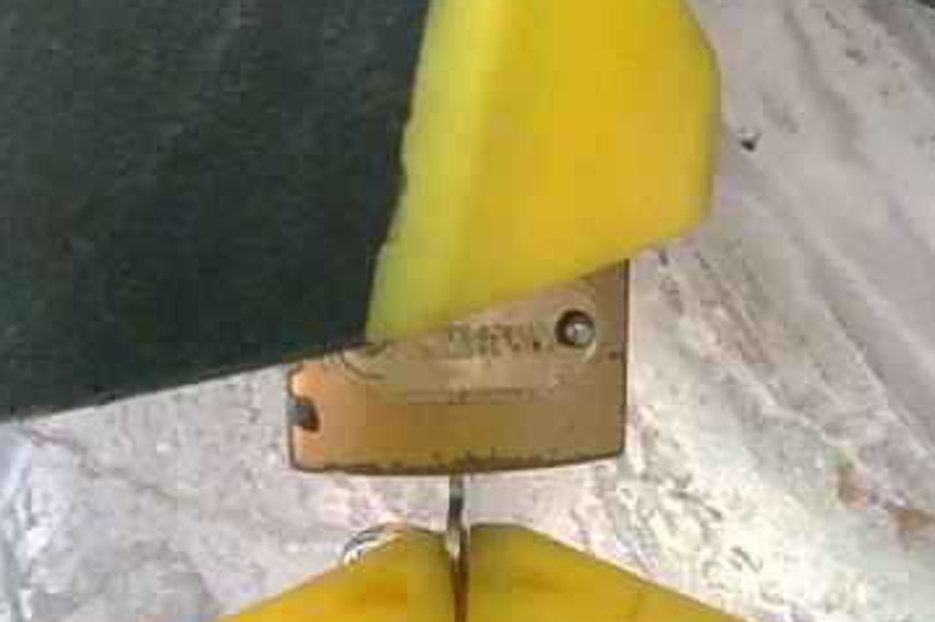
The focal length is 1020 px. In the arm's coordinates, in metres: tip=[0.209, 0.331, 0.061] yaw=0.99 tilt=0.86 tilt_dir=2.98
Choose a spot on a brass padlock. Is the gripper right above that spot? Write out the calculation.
Brass padlock: pixel (458, 393)
Going straight down, the gripper lands at: (610, 568)
Offset right in the picture ~ 0.006 m, after correcting for the viewing angle (in raw pixels, the point is left of the landing spot)
Offset up in the picture ~ 0.016 m
Picture right, in the arm's axes = (cos(yaw), sin(yaw)) = (cos(0.99), sin(0.99)) = (0.549, 0.836)
Picture up, in the arm's axes = (-sin(yaw), cos(yaw)) = (-0.836, 0.549)
Move = offset right * picture right + offset up * picture up = 0.006 * (0.549, 0.836) + 0.016 * (-0.836, 0.549) = (-0.010, 0.014) m
Target = tip + move = (0.209, 0.331) + (-0.010, 0.014) = (0.199, 0.345) m
Distance to move = sqrt((-0.010)**2 + 0.014**2) = 0.017 m
Lined up (within 0.02 m)? 0.017 < 0.02, so yes
